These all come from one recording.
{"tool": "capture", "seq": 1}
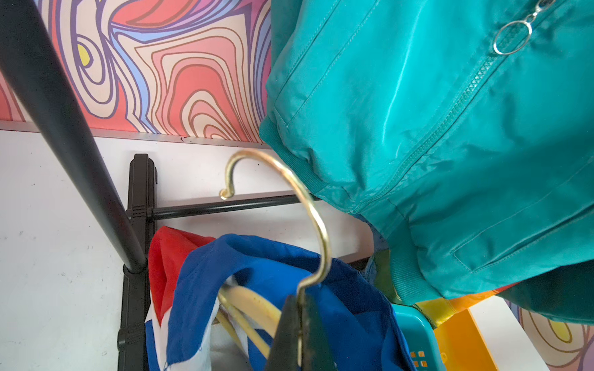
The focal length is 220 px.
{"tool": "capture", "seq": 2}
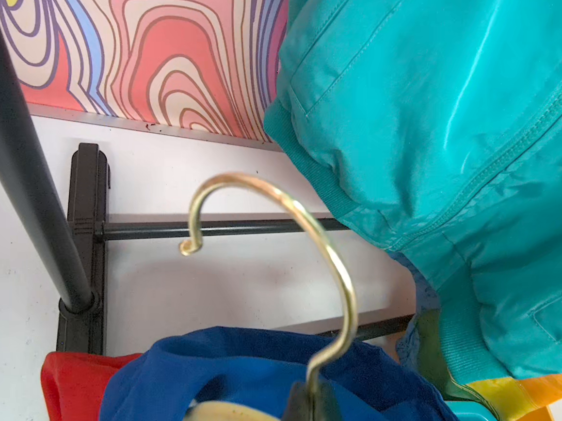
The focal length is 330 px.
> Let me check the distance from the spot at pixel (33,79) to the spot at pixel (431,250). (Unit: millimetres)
540 mm
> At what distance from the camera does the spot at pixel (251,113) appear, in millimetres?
567 mm
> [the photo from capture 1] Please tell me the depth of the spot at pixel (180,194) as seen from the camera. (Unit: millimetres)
428 mm
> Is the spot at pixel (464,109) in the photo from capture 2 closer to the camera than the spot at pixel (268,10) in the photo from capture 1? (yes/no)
yes
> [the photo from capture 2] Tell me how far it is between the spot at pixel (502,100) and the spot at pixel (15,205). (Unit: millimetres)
290 mm
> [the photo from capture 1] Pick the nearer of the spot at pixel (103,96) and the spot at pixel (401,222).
the spot at pixel (401,222)
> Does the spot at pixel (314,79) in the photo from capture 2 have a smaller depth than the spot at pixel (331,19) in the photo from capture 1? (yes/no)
no
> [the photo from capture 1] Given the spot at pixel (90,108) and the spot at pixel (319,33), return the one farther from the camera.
the spot at pixel (90,108)
